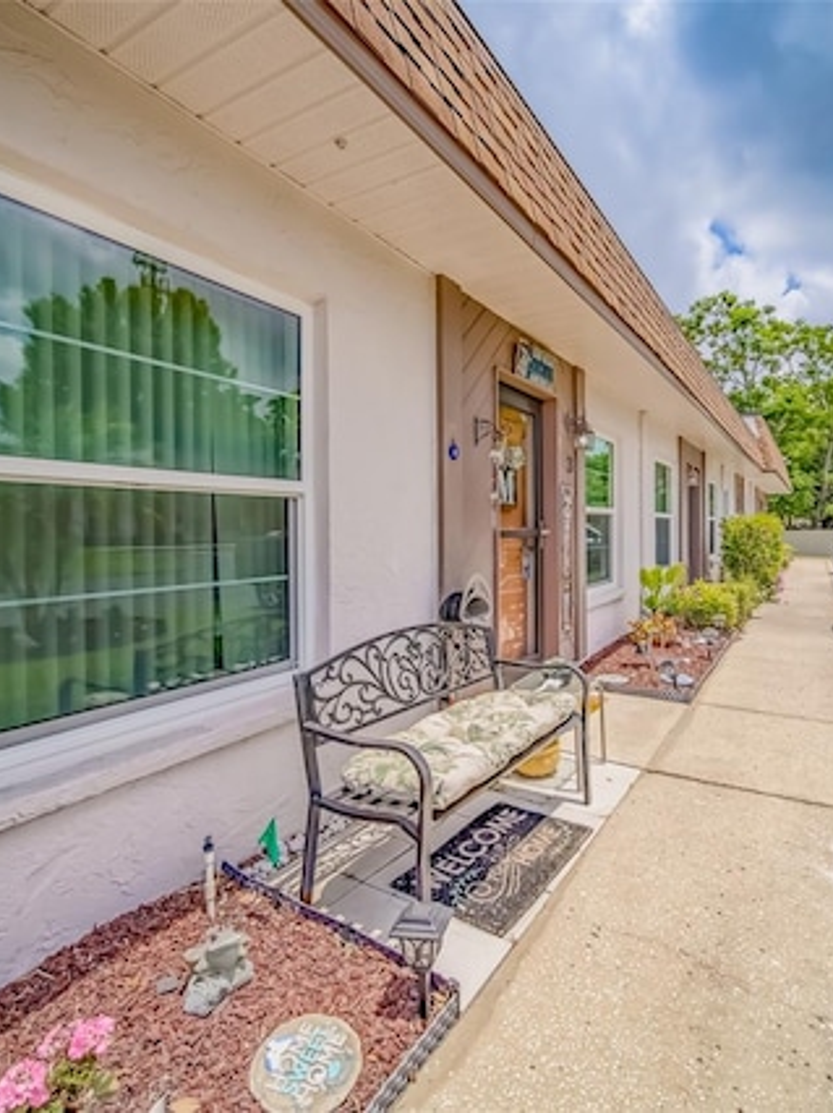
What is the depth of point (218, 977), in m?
1.714
